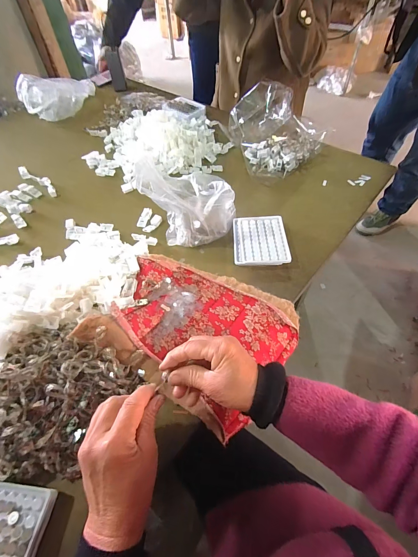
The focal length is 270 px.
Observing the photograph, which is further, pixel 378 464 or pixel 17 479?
pixel 17 479

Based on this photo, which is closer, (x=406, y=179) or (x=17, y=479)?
(x=17, y=479)

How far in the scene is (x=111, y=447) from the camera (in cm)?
25.6

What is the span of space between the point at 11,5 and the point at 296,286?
2.762 m

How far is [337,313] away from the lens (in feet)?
4.107

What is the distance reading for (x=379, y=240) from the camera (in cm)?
156.8

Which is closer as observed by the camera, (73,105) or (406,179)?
(73,105)

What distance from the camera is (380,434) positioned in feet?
0.915

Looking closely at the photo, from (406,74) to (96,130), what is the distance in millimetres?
1274

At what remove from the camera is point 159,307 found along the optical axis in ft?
1.577

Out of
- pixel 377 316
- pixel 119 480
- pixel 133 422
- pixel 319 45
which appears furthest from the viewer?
pixel 377 316

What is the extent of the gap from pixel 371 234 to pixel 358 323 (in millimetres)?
603

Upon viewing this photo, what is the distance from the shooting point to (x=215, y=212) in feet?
1.736

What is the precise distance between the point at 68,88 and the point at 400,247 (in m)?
1.700

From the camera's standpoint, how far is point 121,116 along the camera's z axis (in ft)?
3.044

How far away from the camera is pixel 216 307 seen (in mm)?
488

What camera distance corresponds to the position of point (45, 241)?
60.2 cm

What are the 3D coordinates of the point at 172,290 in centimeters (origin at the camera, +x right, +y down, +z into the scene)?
(-6.7, 2.3, 50.7)

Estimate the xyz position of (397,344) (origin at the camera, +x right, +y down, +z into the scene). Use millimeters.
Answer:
(792, 276, 1153)

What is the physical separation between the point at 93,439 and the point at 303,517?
0.357 meters

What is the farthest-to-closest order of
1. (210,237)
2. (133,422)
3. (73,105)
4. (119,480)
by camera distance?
(73,105)
(210,237)
(133,422)
(119,480)

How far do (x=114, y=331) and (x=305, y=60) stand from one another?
1002mm

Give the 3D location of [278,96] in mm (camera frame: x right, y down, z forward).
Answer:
(165, -432, 649)
